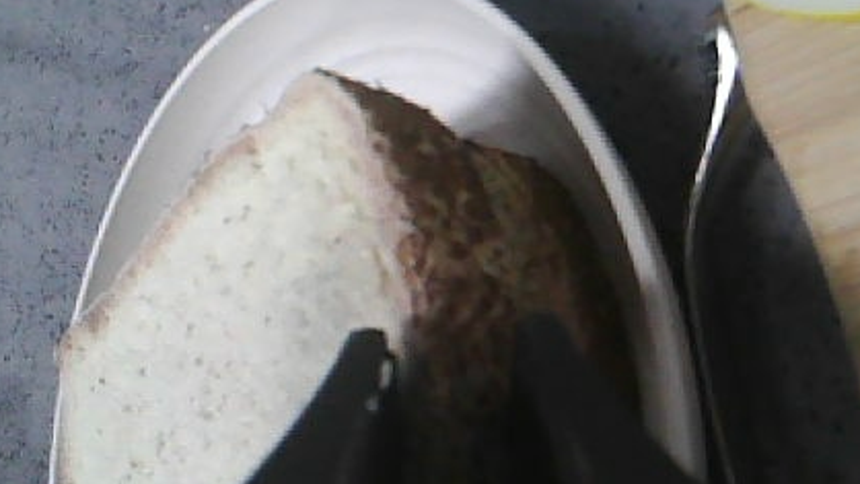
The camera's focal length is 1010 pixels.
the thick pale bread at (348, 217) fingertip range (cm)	3.1
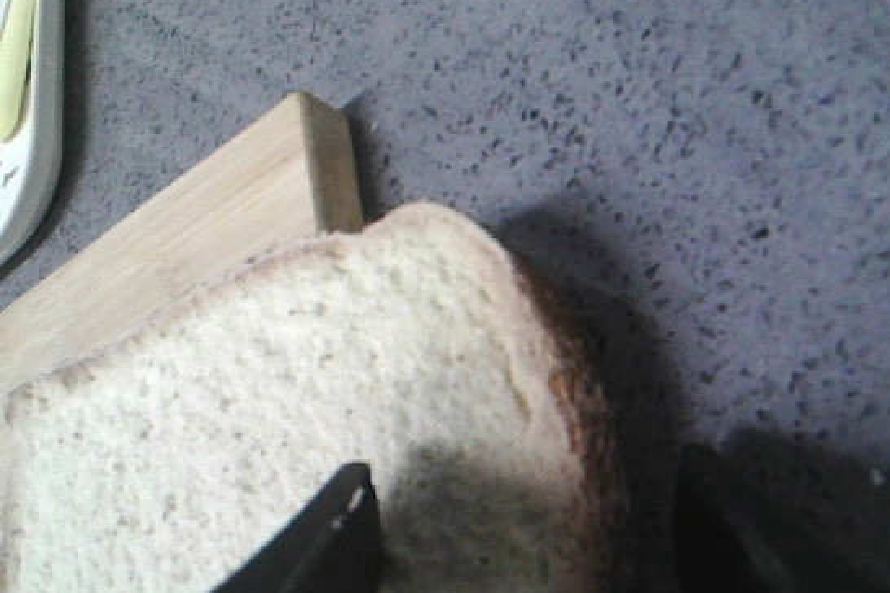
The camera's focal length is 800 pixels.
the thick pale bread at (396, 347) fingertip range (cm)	3.9
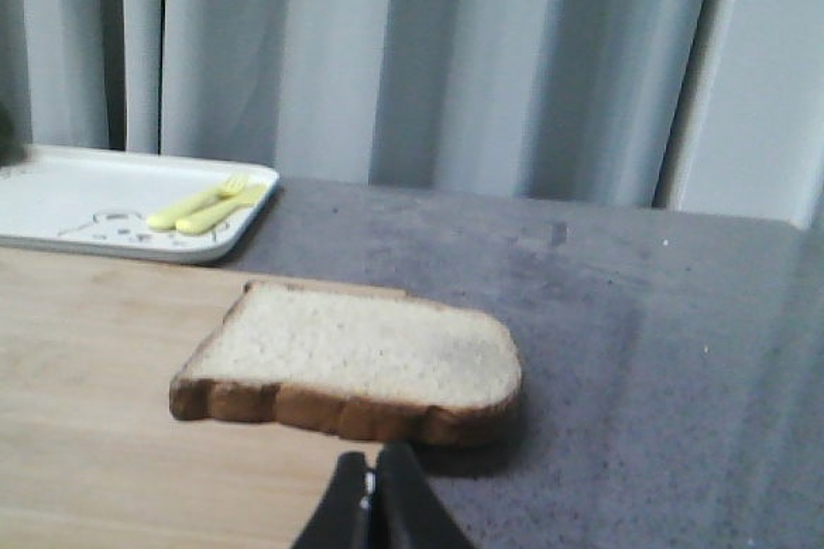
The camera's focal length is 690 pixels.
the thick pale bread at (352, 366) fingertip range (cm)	17.4
